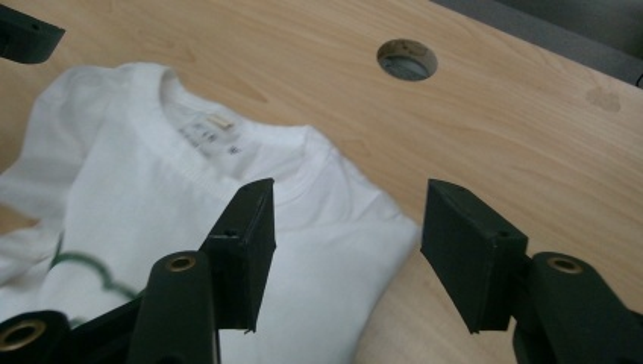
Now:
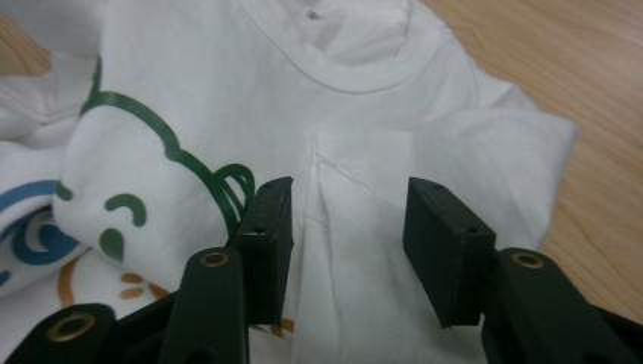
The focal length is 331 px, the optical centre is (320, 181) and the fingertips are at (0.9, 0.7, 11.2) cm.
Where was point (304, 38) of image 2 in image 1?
[221, 173]
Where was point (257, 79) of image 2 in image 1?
[177, 214]
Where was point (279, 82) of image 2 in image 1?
[199, 212]
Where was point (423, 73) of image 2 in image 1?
[312, 189]
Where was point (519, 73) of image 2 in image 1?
[398, 173]
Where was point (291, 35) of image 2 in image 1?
[210, 174]
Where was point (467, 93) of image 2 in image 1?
[343, 203]
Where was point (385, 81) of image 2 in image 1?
[287, 196]
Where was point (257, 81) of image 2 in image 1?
[177, 215]
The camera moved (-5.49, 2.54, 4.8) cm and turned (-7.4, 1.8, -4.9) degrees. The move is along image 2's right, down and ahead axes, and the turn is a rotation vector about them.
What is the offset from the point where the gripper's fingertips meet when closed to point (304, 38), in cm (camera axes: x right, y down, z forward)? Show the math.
In image 1: (221, 173)
Lens distortion: small
With the camera's turn undone = (221, 173) rotated by (7.4, -1.8, 4.9) degrees = (211, 120)
Disparity in x = 211 - 304 = -93 px
Pixels from centre = 211 - 320 = -109 px
Depth = (focal length * move right - pixels from centre * move ahead) / disparity = (331 * (-5.49) - (-109) * 4.8) / (-93) = (-1817.19 - (-523.2)) / (-93) = -1293.99 / (-93) = 13.9 cm
Right of the camera = (x - centre x) * depth / focal length = (304 - 320) * 13.9 / 331 = -0.7 cm
Down from the camera = (y - centre y) * depth / focal length = (38 - 181) * 13.9 / 331 = -6.0 cm
From the fingertips = (right, down, depth) - fingertips = (-0.7, -6.0, 13.9) - (0.9, 0.7, 11.2) = (-1.6, -6.7, 2.7) cm
Would closing now pinch that exact spot? no
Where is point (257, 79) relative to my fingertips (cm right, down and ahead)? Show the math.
In image 1: (177, 214)
Lens distortion: small
With the camera's turn undone = (177, 214) rotated by (7.4, -1.8, 4.9) degrees = (164, 158)
Disparity in x = 164 - 257 = -93 px
Pixels from centre = 164 - 320 = -156 px
Depth = (focal length * move right - pixels from centre * move ahead) / disparity = (331 * (-5.49) - (-156) * 4.8) / (-93) = (-1817.19 - (-748.8)) / (-93) = -1068.39 / (-93) = 11.5 cm
Right of the camera = (x - centre x) * depth / focal length = (257 - 320) * 11.5 / 331 = -2.2 cm
Down from the camera = (y - centre y) * depth / focal length = (79 - 181) * 11.5 / 331 = -3.5 cm
From the fingertips = (right, down, depth) - fingertips = (-2.2, -3.5, 11.5) - (0.9, 0.7, 11.2) = (-3.1, -4.2, 0.3) cm
Would closing now pinch that exact spot? no
